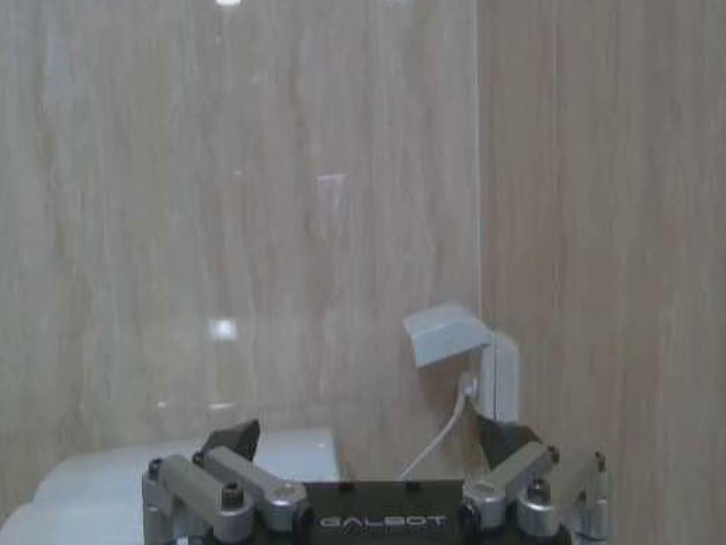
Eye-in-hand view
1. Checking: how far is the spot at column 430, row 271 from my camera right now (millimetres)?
772mm
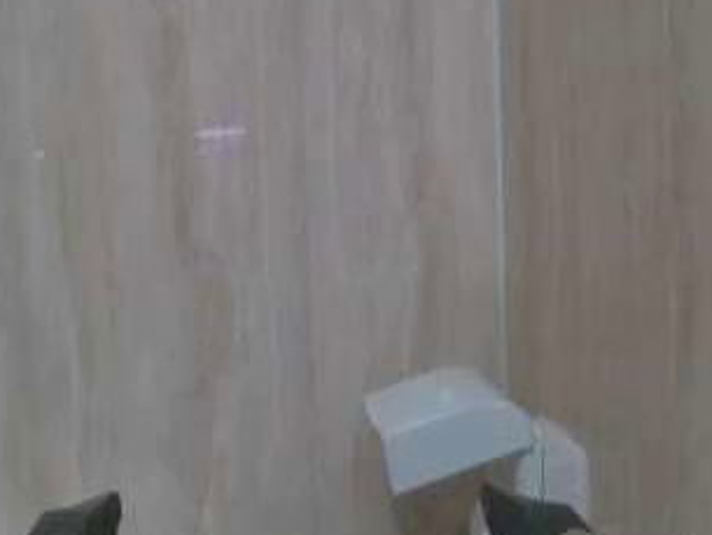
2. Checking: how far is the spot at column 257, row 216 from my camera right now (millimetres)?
666mm
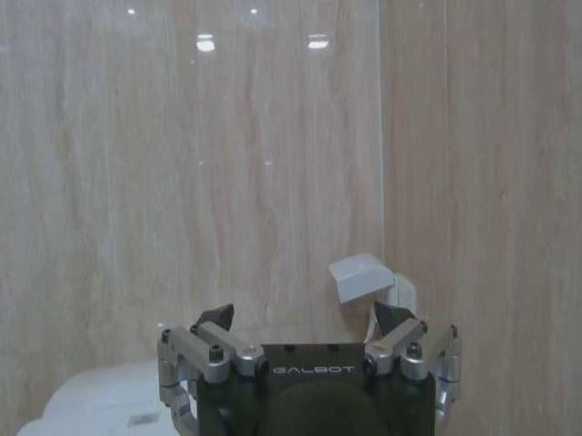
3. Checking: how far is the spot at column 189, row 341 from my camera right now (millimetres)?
140mm
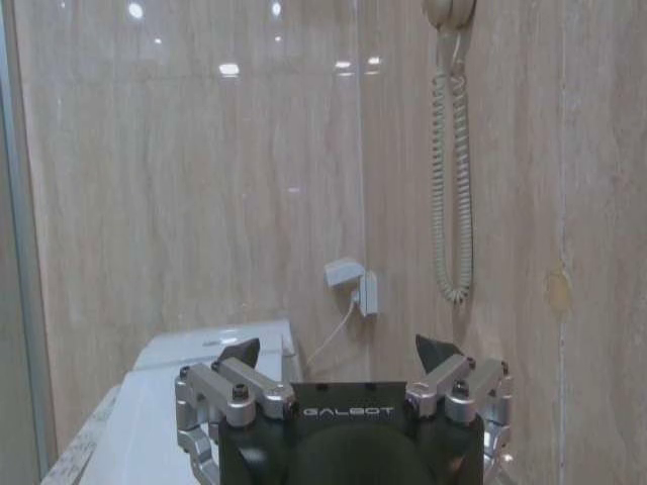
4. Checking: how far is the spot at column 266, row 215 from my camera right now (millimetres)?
1086mm
